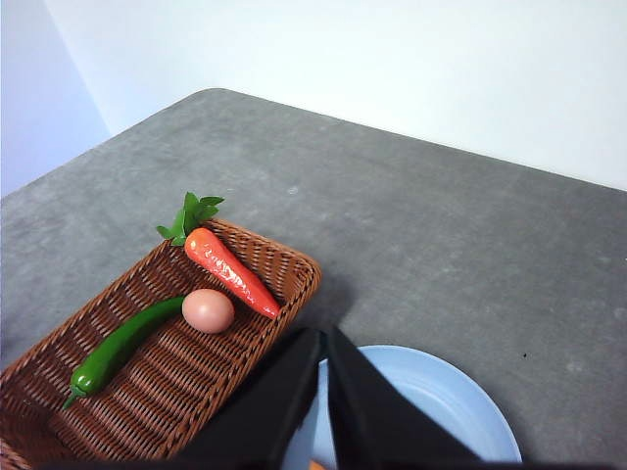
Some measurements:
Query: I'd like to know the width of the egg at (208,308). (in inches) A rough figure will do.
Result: 2 in
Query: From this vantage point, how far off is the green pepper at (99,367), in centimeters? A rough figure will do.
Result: 41 cm
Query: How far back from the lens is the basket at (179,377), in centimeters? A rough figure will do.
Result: 43 cm
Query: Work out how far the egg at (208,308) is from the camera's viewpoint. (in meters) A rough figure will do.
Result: 0.44 m
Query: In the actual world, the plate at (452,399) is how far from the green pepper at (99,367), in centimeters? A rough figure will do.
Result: 32 cm
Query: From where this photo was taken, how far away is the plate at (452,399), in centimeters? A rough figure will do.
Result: 37 cm
